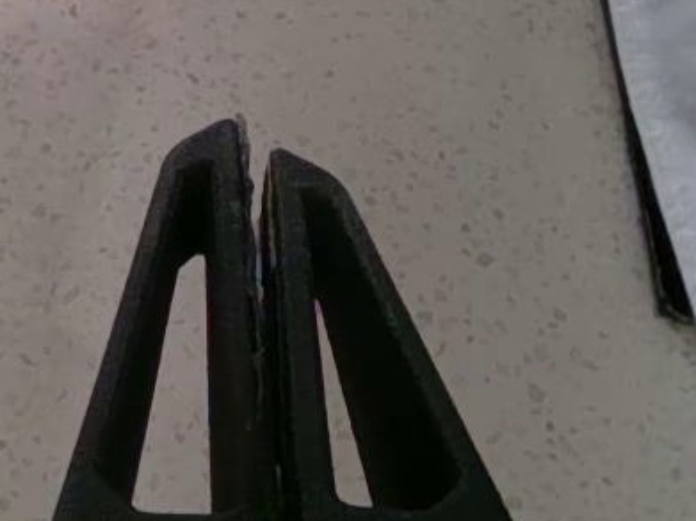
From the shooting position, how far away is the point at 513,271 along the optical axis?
14.26 inches

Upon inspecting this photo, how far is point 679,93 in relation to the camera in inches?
15.38

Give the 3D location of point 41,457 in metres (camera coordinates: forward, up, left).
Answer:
(0.314, -0.055, 0.085)

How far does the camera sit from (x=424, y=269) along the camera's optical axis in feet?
1.174

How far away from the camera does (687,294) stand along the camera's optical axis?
0.359m

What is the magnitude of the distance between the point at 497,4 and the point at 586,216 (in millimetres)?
88

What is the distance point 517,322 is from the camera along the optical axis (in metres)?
0.353

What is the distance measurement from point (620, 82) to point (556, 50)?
23 mm

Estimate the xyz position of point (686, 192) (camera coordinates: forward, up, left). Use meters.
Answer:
(0.373, 0.021, -0.099)

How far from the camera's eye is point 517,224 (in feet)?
1.215

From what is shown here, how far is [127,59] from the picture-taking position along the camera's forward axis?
0.383m

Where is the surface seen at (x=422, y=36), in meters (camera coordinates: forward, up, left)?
(0.404, 0.076, -0.024)

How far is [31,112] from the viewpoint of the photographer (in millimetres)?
368

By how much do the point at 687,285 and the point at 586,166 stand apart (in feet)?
0.165

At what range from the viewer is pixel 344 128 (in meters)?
0.380
